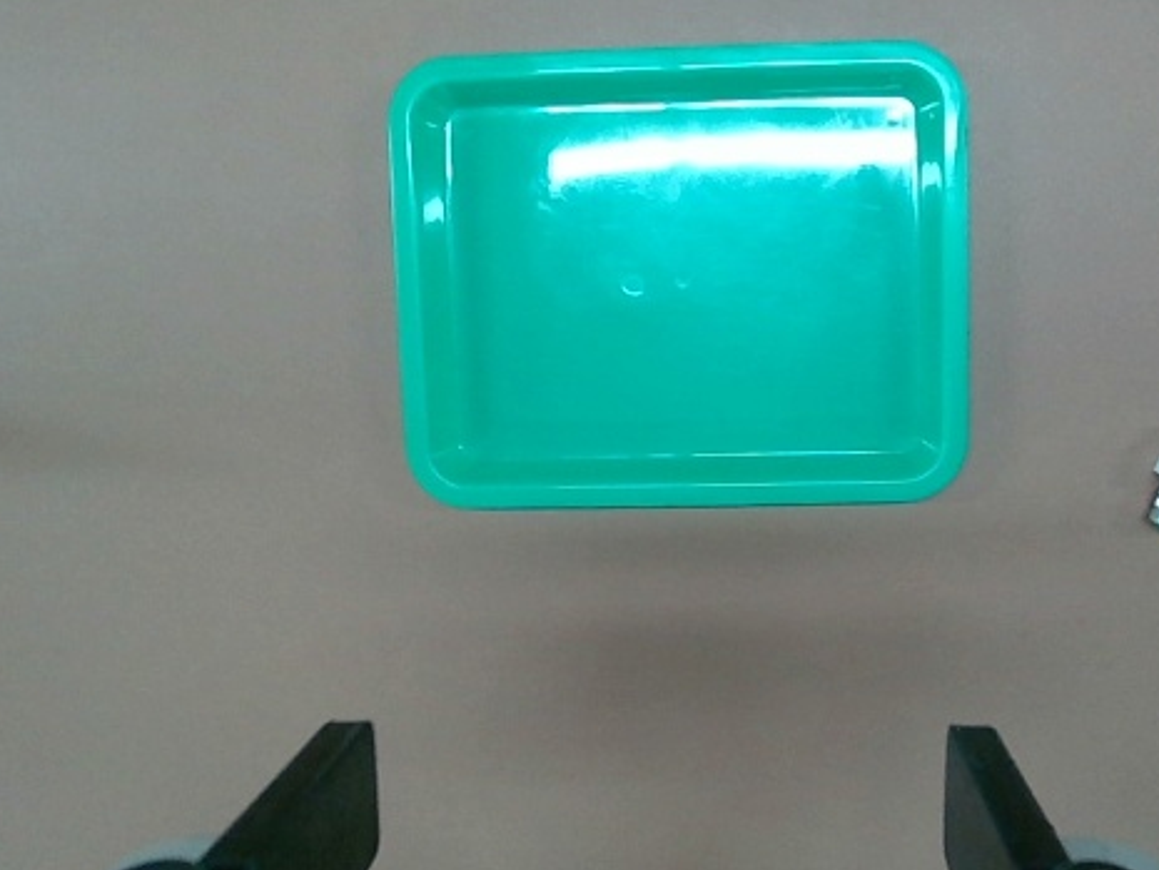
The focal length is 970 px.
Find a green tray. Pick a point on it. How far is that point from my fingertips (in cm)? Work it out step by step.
Where the fingertips would meet: pixel (664, 747), depth: about 16.4 cm
Green tray: pixel (681, 68), depth: about 55.0 cm
Ahead = object depth - fingertip depth = 55.0 - 16.4 = 38.6 cm
Right of the fingertips: about -1.5 cm
Down from the fingertips: about -24.1 cm
Straight-line distance = sqrt(ahead^2 + right^2 + down^2) = sqrt(38.6^2 + (-1.5)^2 + (-24.1)^2) = 45.5 cm
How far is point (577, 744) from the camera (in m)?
0.613
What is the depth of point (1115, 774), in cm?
60.2
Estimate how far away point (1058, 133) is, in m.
0.569
